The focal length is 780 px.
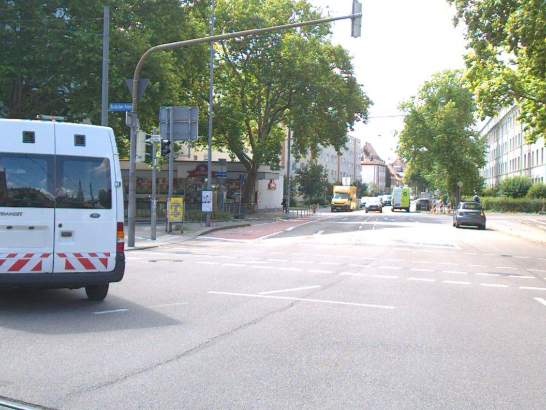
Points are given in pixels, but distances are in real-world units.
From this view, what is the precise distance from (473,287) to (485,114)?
32.7m

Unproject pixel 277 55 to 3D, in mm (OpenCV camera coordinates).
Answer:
(316, -10835, 59060)

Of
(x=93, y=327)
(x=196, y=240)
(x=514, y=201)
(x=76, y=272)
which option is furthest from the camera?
(x=514, y=201)

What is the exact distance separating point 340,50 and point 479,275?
44468 mm

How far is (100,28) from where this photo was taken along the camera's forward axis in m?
39.5

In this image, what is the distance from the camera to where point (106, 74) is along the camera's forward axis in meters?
33.4

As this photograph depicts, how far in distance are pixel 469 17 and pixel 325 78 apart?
2505cm

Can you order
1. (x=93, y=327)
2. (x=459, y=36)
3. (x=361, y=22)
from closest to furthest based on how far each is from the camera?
(x=93, y=327)
(x=361, y=22)
(x=459, y=36)

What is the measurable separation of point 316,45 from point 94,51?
1073 inches

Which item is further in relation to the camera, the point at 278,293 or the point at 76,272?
the point at 278,293

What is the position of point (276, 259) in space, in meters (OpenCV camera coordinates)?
(0.08, 1.20, 18.17)

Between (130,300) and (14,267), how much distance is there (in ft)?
5.97

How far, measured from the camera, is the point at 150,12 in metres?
41.7

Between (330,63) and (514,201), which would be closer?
(330,63)

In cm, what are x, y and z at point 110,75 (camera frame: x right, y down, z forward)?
(-758, -572, 3617)

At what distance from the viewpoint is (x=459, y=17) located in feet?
111

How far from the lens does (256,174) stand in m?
66.4

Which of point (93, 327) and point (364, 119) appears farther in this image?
point (364, 119)

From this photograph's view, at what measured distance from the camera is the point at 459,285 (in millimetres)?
13233

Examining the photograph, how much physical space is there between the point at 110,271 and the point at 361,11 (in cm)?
1144

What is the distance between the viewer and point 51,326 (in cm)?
885

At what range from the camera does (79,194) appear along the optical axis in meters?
12.3

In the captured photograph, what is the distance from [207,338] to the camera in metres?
8.19
